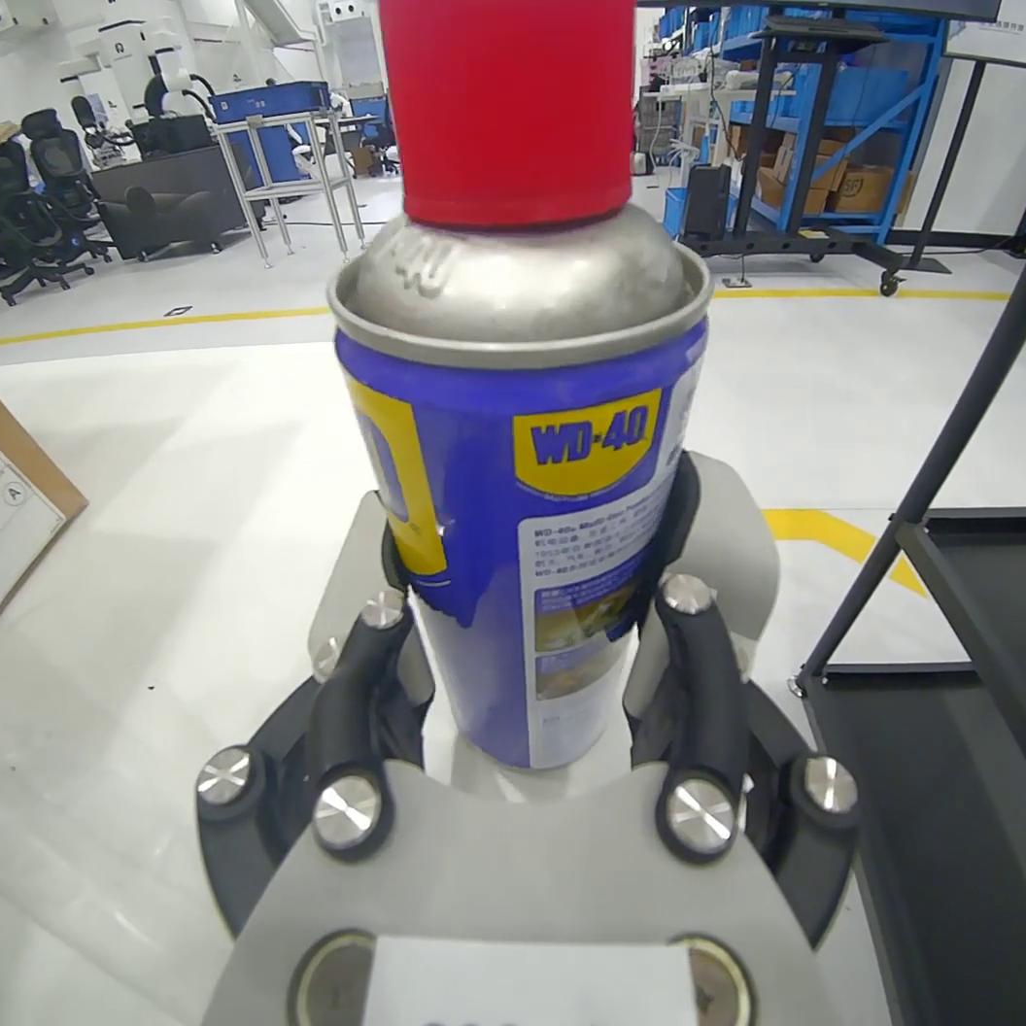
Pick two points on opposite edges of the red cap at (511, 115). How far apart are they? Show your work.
Actual size ~ 3.4 cm
Opposite edges: (394, 115), (631, 115)
Size in pixels = 631 - 394 = 237 px
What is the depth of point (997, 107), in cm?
191.9
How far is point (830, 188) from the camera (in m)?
2.483
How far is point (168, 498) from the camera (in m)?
0.281
